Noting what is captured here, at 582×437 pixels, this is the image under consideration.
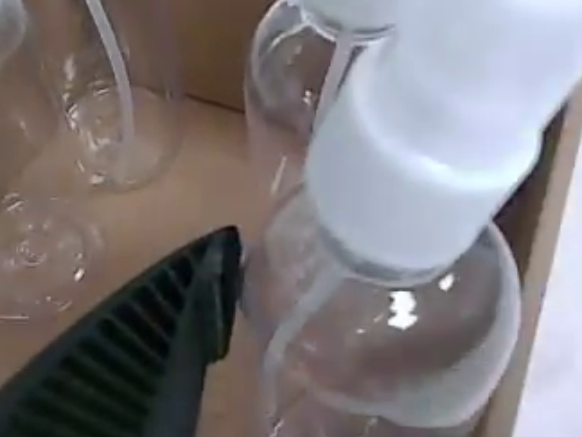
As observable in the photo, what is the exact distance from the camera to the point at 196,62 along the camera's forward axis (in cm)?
29.2

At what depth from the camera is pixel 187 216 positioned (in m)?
0.278

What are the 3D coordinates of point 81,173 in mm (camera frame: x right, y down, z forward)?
(-71, -15, 274)

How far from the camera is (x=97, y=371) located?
0.103 meters

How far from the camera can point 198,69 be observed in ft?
0.968

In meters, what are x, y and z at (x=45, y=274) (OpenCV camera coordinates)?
(-0.077, 0.017, 0.259)

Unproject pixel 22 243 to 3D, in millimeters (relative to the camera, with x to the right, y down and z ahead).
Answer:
(-86, 8, 263)

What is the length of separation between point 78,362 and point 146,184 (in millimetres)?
184

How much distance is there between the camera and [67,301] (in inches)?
10.07

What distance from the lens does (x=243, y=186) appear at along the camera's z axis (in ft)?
0.937

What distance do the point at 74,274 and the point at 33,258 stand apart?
14 mm

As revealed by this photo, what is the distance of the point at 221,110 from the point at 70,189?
0.213 ft

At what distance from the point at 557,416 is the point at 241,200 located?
0.400 ft

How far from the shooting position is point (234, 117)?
304 mm

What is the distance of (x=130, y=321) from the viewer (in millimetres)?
112

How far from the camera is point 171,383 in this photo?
107 millimetres
